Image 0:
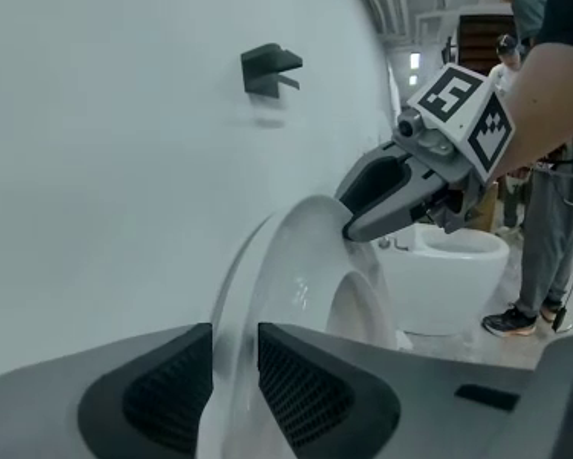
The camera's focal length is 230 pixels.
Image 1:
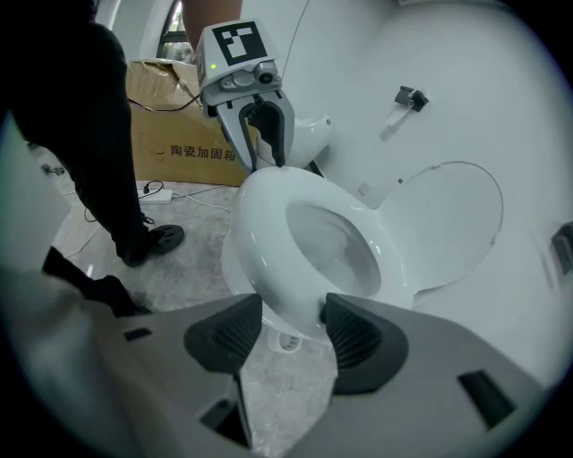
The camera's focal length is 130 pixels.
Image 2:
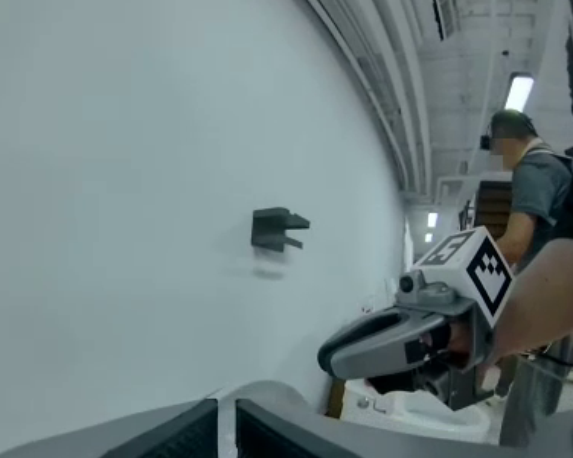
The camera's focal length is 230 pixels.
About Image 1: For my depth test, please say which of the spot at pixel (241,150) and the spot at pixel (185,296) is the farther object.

the spot at pixel (185,296)

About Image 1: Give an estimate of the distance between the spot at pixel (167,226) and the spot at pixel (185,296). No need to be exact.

about 32 centimetres

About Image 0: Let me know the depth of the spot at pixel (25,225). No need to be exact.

about 17 centimetres

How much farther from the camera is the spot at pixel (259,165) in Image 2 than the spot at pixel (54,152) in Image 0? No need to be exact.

50 centimetres

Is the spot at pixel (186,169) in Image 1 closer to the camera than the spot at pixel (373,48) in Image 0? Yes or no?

yes

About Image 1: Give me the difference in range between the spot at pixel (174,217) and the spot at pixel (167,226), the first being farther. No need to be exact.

about 9 centimetres

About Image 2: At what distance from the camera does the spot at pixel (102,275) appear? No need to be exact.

about 29 centimetres

